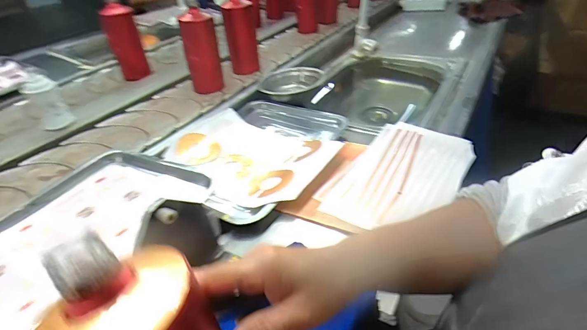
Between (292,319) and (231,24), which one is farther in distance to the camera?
(231,24)

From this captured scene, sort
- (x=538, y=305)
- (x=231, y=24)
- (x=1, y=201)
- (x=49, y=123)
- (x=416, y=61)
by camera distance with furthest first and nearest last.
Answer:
1. (x=416, y=61)
2. (x=231, y=24)
3. (x=49, y=123)
4. (x=1, y=201)
5. (x=538, y=305)

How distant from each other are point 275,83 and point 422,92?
400mm

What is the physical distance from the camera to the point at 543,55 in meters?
1.93

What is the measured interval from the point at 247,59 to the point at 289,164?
48.7 centimetres

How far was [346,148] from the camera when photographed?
0.58 m

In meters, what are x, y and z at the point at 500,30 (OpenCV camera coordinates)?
(0.749, -0.487, 1.171)

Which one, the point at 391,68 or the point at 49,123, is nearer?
the point at 49,123

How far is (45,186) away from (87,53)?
0.95m

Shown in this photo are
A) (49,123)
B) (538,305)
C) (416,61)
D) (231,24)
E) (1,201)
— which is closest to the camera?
(538,305)

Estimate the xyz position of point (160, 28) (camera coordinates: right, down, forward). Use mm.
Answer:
(-663, -679, 1615)

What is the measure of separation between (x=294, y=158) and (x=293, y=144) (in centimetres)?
5.9

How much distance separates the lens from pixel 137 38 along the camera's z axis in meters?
0.90

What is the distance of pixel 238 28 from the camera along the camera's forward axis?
0.83m

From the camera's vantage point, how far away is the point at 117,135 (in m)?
0.69

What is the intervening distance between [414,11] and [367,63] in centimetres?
68.3

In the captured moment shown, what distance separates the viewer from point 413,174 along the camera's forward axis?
523 mm

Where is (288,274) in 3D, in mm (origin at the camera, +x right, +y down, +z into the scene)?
(-3, 73, 215)

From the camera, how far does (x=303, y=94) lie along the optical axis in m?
0.72

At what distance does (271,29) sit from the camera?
4.591 feet

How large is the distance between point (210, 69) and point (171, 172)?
1.413 ft

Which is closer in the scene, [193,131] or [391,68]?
[193,131]

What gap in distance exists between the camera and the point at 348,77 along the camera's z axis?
3.271 ft
